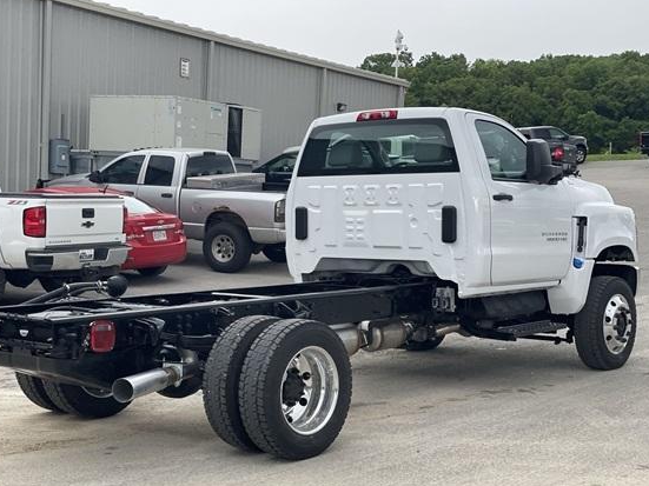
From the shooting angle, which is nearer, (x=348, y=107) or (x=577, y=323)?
(x=577, y=323)

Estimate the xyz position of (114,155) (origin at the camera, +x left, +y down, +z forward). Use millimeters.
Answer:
(4297, -1787, 20961)

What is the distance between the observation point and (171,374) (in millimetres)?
6072

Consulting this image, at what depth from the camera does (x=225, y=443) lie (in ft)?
21.0

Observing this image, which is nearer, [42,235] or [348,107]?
[42,235]

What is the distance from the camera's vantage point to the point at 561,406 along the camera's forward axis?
777cm

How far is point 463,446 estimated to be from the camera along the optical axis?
21.3 ft

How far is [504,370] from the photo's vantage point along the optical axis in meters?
9.41

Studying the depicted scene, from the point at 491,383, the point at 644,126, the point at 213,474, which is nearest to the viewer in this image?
the point at 213,474

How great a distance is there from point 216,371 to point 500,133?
3.61 m

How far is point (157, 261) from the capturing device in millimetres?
14767

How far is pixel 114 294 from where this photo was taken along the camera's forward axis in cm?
683

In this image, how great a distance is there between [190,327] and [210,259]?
10580 mm

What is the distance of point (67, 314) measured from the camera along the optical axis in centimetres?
601

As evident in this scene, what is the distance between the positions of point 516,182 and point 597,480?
310 cm

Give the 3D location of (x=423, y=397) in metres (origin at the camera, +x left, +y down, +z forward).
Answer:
(-0.78, 1.22, 8.11)

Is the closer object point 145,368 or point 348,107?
point 145,368

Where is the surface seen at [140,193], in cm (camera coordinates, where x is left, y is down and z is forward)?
(319, -86, 1774)

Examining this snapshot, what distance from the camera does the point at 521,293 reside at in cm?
873

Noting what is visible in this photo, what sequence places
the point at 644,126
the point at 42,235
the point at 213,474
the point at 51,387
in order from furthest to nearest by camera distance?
the point at 644,126, the point at 42,235, the point at 51,387, the point at 213,474

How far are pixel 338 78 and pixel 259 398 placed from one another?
2604 cm

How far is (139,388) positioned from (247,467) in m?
0.79

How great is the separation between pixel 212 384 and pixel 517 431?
7.41 ft
